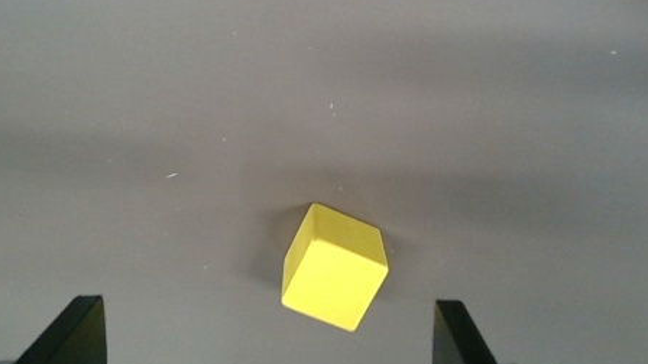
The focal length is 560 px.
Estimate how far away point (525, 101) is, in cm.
34.9
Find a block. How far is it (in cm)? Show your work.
Position in the image: (333, 267)
Opposite edges: (315, 317), (355, 218)
Span in pixels = √((355 - 315)² + (317 - 218)²) = 107 px
Physical span ≈ 6.6 cm
Distance from the camera = focal length × physical span / span in pixels = 560 × 6.6 / 107 = 34.5 cm
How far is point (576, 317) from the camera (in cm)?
39.4
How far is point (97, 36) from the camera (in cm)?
33.7
